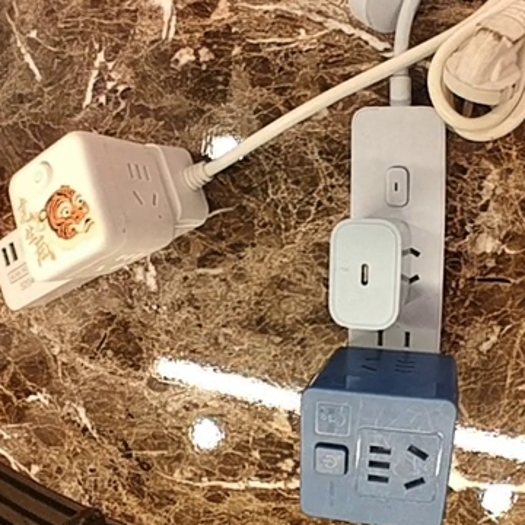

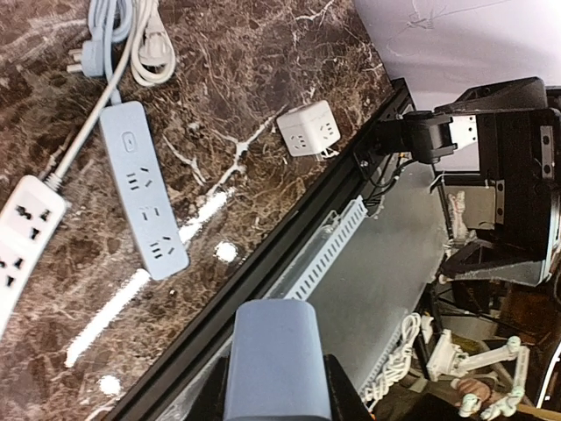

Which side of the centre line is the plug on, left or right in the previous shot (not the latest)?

right

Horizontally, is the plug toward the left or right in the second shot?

left

